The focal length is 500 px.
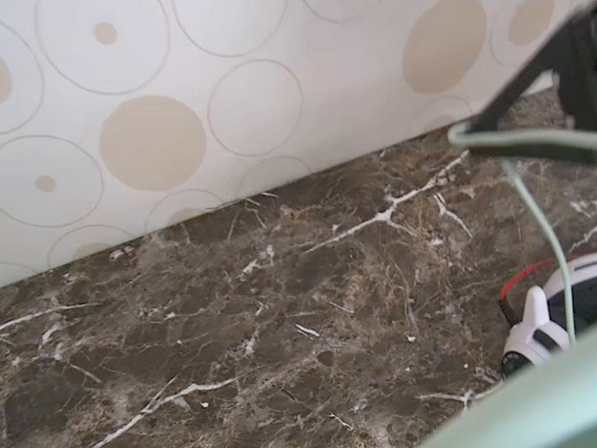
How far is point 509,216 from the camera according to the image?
0.549 m

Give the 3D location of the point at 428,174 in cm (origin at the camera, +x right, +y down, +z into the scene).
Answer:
(15.7, -5.1, 60.2)

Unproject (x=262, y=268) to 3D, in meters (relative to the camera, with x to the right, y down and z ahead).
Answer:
(-0.037, 0.049, 0.548)

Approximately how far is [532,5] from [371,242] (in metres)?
0.311

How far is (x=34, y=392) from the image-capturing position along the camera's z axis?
48.9 centimetres

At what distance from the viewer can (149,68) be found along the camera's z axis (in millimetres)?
494

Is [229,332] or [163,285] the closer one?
[229,332]

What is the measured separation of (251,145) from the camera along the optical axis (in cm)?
58.6

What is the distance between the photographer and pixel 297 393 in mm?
452

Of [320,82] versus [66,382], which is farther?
[320,82]

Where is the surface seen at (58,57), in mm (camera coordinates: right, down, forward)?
(-199, -125, 461)

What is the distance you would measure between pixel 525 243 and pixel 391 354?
0.192 meters

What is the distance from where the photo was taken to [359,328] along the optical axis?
487mm

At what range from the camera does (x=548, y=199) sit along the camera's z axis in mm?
556

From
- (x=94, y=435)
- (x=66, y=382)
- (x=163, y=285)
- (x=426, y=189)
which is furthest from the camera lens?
(x=426, y=189)

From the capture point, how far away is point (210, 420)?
44.7cm

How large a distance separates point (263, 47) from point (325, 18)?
6.7 cm

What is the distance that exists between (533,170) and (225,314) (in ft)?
1.275

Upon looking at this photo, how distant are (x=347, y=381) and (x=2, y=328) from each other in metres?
0.372

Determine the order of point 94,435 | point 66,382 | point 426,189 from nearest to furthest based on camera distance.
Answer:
point 94,435 → point 66,382 → point 426,189

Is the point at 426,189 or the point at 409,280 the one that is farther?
the point at 426,189

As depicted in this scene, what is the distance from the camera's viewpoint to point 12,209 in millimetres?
534

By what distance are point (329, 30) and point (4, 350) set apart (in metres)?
0.450
